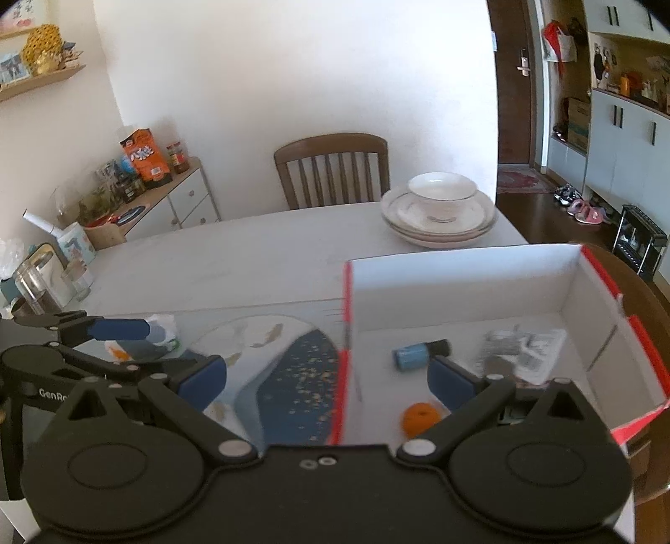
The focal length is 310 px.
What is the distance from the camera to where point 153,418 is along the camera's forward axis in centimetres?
6.8

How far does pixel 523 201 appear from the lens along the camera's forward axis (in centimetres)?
204.4

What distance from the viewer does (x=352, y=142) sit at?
3.571 ft

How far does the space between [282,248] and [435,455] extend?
1.770 ft

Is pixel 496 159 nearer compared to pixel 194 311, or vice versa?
pixel 194 311

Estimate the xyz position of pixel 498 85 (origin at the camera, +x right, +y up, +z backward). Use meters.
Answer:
(1.538, 1.811, -2.069)

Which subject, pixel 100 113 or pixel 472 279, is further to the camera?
pixel 100 113

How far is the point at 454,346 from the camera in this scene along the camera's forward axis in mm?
336

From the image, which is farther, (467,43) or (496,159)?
(496,159)

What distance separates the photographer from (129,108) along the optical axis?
1.063 meters

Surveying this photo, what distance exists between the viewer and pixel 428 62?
910 millimetres

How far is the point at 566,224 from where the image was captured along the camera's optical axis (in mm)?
1725

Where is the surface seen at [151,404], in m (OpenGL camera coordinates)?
(-0.045, -0.030, -0.066)

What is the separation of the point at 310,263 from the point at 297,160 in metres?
0.832

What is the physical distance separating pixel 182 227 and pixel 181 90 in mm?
607

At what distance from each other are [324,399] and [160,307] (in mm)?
359

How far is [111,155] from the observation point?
1056 millimetres

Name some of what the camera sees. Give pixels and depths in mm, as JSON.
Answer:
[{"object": "box", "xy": [461, 289], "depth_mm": 326}, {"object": "foil packet", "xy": [524, 356], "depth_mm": 247}]
